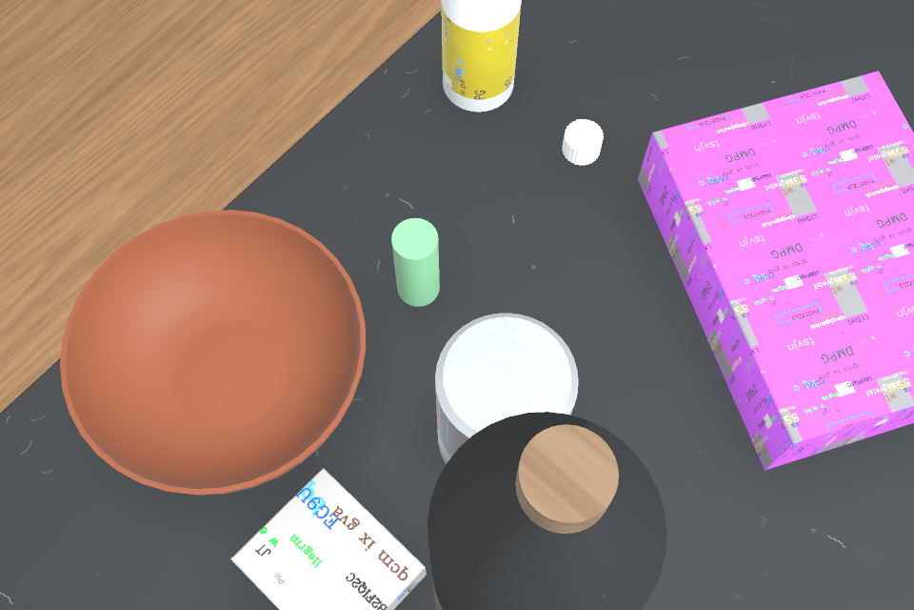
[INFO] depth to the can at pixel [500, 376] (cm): 54
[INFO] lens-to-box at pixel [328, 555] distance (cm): 59
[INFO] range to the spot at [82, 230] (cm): 163
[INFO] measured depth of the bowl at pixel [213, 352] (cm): 66
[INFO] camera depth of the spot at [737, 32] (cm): 76
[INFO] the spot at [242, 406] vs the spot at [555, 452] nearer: spot at [555, 452]
